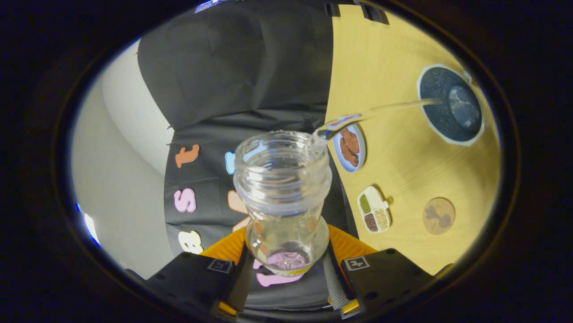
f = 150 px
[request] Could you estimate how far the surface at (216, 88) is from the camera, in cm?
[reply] Roughly 75.2 cm.
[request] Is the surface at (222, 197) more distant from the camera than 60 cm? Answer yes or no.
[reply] Yes.
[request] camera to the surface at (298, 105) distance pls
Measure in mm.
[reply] Roughly 995 mm.
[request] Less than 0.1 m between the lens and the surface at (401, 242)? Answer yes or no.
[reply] No.
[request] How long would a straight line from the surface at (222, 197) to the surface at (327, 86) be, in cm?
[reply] Roughly 106.3 cm.
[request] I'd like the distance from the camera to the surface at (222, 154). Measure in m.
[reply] Roughly 0.908 m.
